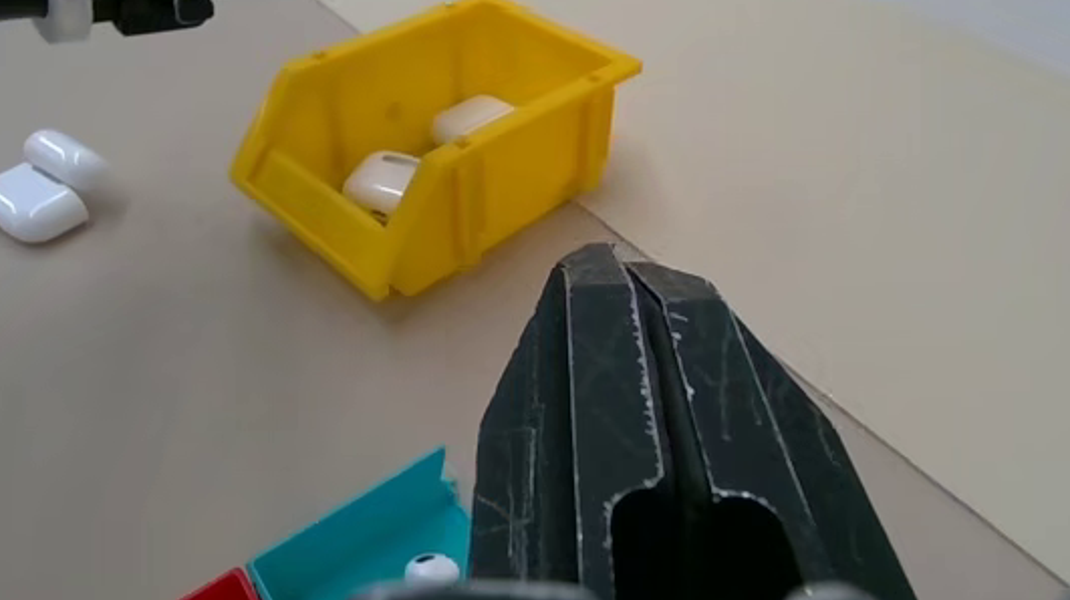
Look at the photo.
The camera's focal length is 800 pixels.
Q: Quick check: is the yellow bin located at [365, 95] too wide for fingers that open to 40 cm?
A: No
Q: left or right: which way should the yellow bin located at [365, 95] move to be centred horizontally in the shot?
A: Right
